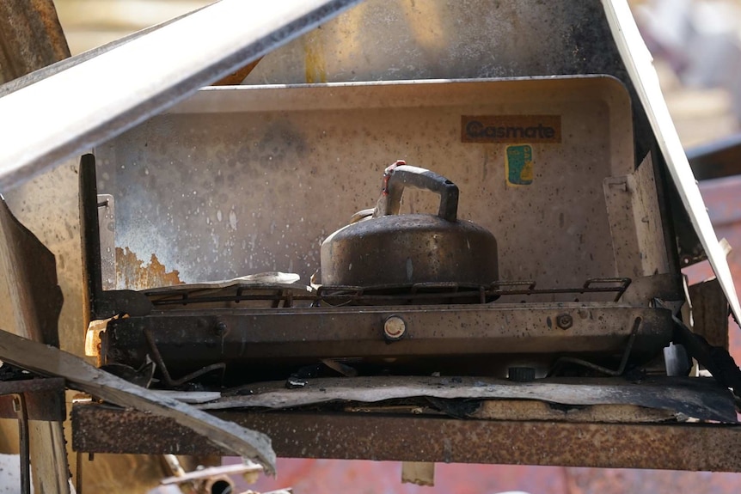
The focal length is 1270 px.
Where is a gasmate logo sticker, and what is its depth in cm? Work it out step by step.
Position in the image: (511, 129)
Endpoints: (461, 129), (560, 129)
Size in the image = 560 - 461 = 99 px
Actual size ≈ 12.1 cm
Depth = focal length * actual size / size in the image = 1270 * 12.1 / 99 = 155.2 cm
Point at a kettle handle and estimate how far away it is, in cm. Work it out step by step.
Position in the image: (418, 181)
Endpoints: (383, 186), (457, 195)
Size in the image = sqrt((457 - 383)^2 + (195 - 186)^2) = 75 px
Actual size ≈ 7.4 cm
Depth = focal length * actual size / size in the image = 1270 * 7.4 / 75 = 125.3 cm
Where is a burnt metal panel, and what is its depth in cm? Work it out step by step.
Position in the image: (369, 332)
Endpoints: (102, 337), (670, 328)
Size in the image = sqrt((670 - 102)^2 + (337 - 328)^2) = 568 px
Actual size ≈ 48.1 cm
Depth = focal length * actual size / size in the image = 1270 * 48.1 / 568 = 107.5 cm
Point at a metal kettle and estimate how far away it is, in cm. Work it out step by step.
Position in the image: (410, 240)
Endpoints: (321, 247), (492, 235)
Size in the image = sqrt((492 - 321)^2 + (247 - 235)^2) = 171 px
Actual size ≈ 16.1 cm
Depth = focal length * actual size / size in the image = 1270 * 16.1 / 171 = 119.6 cm
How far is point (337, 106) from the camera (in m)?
1.55
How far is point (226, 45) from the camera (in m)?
0.83
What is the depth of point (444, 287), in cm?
115.0
